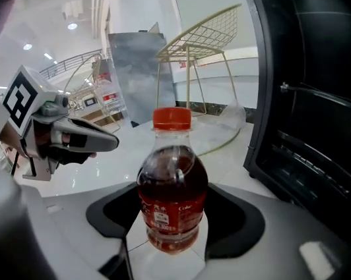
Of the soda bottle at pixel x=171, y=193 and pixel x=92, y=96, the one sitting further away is pixel x=92, y=96.
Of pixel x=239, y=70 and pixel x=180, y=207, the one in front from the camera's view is pixel x=180, y=207.
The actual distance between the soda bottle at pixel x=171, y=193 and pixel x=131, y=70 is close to 91.5 centimeters.
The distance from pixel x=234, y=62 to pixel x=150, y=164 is 69.1 centimeters.
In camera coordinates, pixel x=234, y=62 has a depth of 44.0 centimeters.
